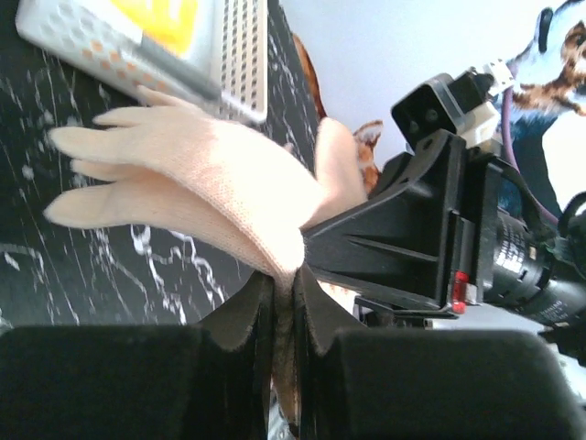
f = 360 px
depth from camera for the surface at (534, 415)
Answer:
roughly 1.1 in
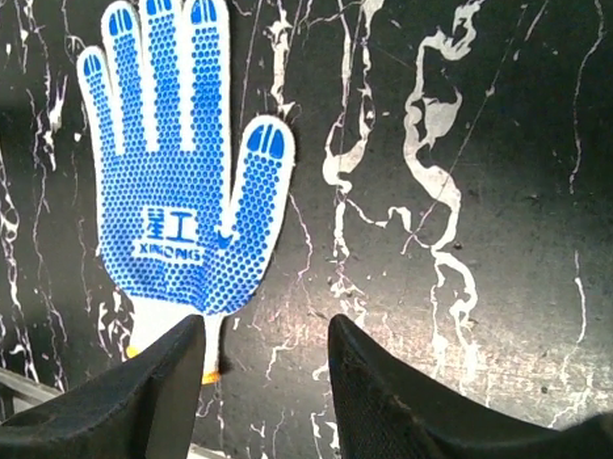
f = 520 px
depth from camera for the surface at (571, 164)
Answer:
roughly 7.8 in
